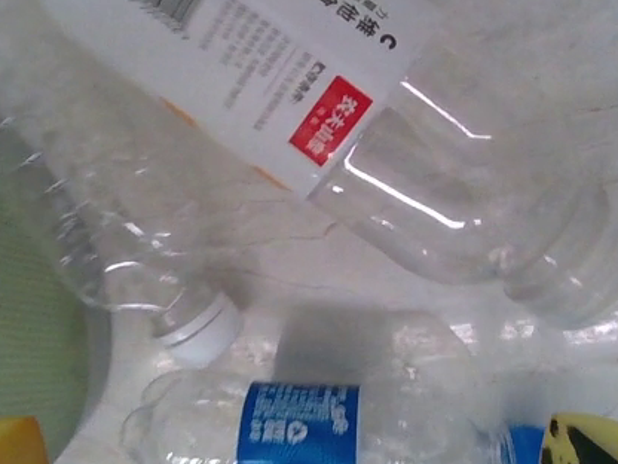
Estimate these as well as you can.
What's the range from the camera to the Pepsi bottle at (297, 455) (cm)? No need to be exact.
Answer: 20 cm
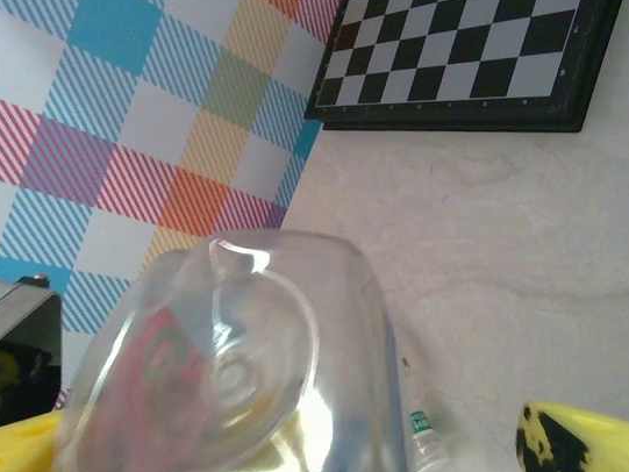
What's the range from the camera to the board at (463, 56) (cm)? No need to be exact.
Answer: 49 cm
